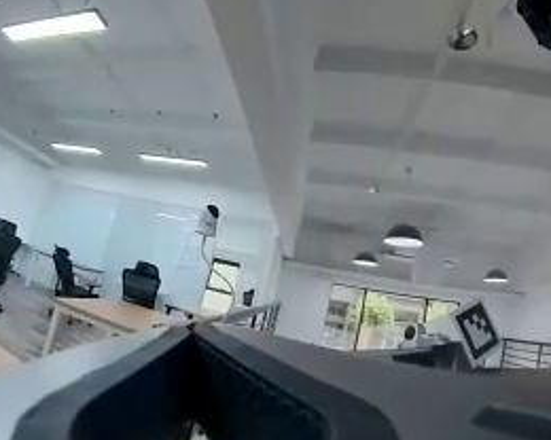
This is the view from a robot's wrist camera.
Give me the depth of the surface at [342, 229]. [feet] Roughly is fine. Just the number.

22

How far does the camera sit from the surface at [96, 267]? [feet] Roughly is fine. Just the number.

17

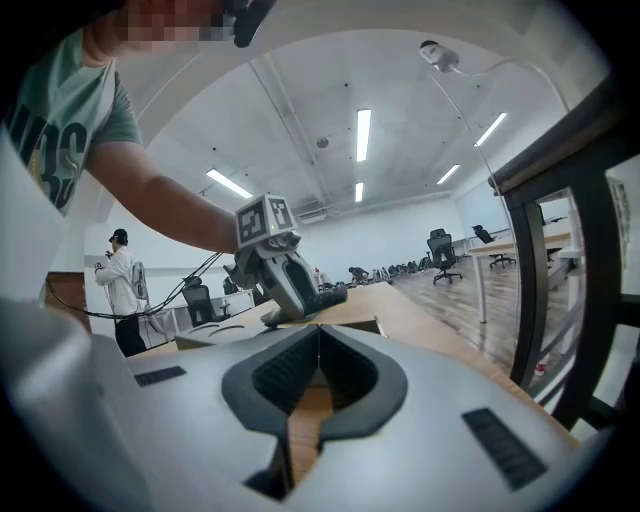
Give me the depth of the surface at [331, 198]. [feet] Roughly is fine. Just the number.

18

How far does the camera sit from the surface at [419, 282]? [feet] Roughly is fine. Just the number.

11

